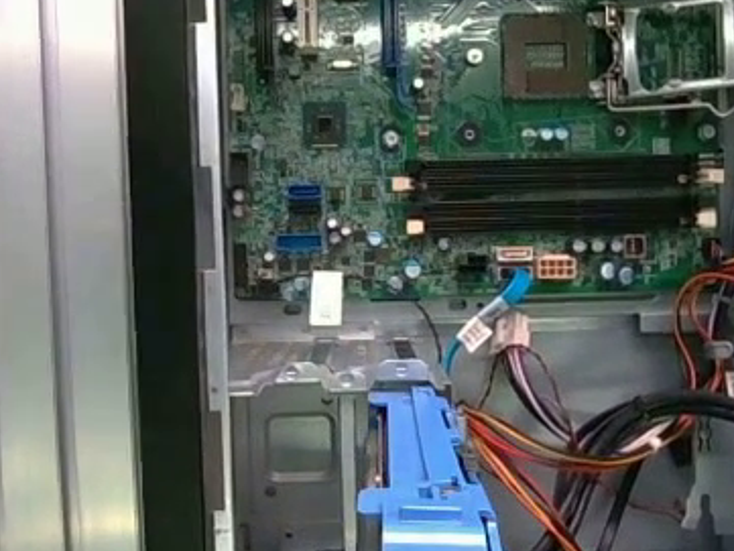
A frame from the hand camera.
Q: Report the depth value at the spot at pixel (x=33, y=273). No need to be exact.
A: 422 millimeters.
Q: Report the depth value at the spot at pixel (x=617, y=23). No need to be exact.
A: 395 millimeters.
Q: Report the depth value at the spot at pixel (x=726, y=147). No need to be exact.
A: 412 millimeters.
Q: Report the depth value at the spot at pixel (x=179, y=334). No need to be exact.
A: 247 millimeters.
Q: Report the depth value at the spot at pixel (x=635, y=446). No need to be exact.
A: 364 millimeters.
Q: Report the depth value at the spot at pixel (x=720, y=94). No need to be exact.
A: 386 millimeters.
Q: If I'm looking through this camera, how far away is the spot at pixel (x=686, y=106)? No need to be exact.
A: 387 millimeters.
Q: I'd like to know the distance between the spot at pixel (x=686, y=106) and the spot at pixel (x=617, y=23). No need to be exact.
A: They're about 53 millimeters apart.
